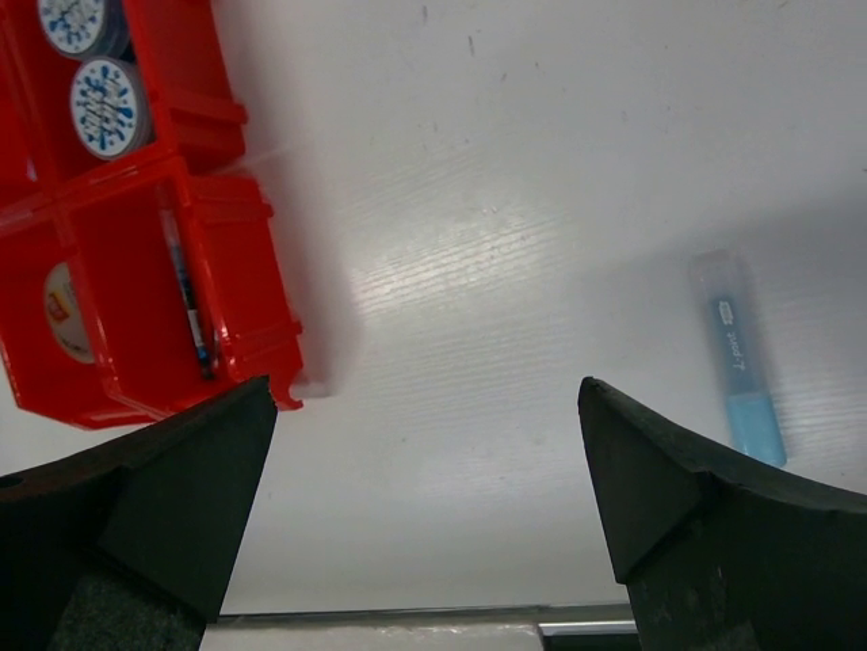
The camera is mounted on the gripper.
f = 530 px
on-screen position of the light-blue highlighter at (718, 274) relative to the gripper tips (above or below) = above
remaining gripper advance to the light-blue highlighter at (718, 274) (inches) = 5.0
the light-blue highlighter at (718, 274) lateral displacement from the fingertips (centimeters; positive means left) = -15.5
